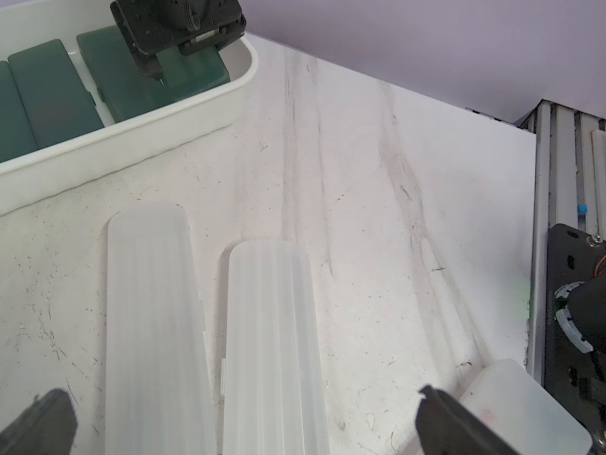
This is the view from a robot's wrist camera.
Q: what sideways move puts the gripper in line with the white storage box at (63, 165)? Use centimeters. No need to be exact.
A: 18 centimeters left
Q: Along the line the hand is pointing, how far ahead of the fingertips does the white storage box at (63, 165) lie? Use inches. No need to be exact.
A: Roughly 10 inches
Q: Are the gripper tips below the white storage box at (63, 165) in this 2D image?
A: Yes
